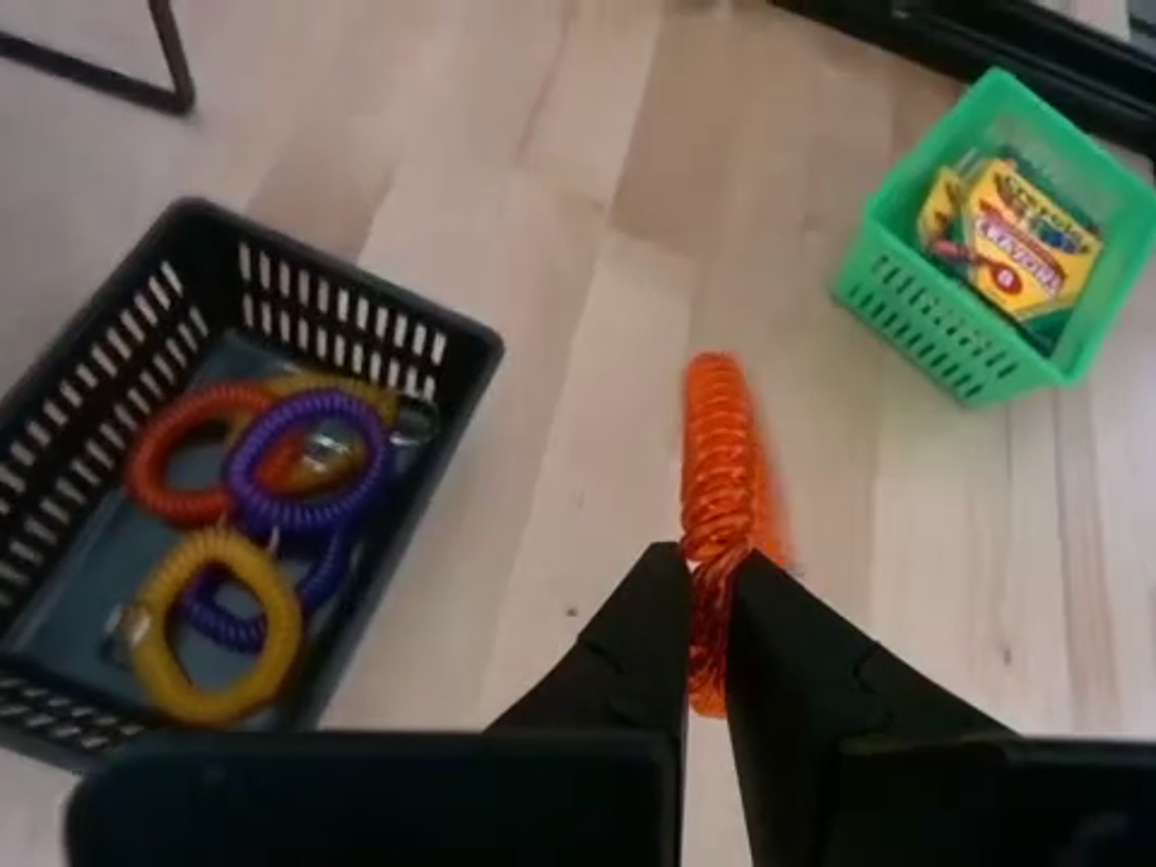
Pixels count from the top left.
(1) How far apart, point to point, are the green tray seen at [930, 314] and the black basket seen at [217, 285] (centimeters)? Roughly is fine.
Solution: ~29 cm
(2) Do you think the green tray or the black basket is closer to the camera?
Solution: the black basket
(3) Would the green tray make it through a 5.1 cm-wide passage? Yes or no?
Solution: no
